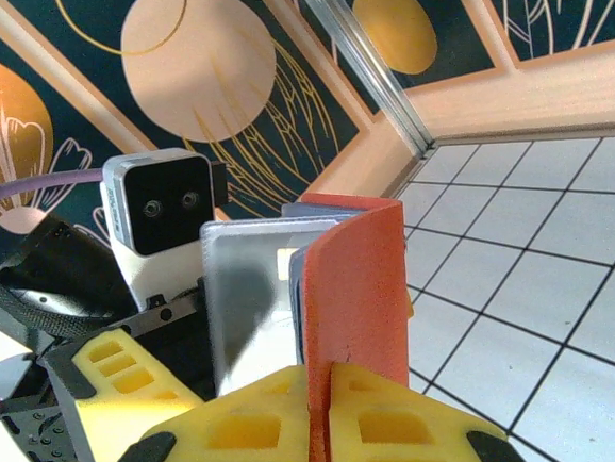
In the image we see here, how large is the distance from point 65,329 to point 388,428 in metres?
0.221

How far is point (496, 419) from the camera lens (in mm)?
393

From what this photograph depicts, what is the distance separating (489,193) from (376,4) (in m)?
0.371

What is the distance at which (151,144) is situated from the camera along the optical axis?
0.671 metres

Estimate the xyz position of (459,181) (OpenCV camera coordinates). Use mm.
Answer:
(252, -82, 696)

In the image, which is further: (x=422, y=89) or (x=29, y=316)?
(x=422, y=89)

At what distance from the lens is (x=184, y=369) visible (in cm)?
19.1

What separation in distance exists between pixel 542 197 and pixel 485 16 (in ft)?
0.872

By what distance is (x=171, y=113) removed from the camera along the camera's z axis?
0.678m

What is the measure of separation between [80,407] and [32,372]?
223 mm

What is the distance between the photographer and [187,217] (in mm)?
200

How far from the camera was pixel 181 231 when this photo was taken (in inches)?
7.88

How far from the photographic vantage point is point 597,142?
0.555 m

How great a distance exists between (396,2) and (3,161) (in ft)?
2.086

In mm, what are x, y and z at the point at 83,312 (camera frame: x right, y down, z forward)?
(-125, 46, 234)

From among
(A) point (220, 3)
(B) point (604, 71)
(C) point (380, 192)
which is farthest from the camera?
(C) point (380, 192)

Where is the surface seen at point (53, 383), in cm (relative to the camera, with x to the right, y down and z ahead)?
(-8.3, 5.0, 13.6)

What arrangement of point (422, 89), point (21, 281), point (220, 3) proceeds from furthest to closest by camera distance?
point (422, 89) → point (220, 3) → point (21, 281)

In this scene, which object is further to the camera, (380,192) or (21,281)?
(380,192)

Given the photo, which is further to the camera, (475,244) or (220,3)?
(220,3)

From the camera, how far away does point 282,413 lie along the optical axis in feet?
0.228

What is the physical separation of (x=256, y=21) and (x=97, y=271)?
61.4cm

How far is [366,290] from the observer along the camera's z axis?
11.4cm
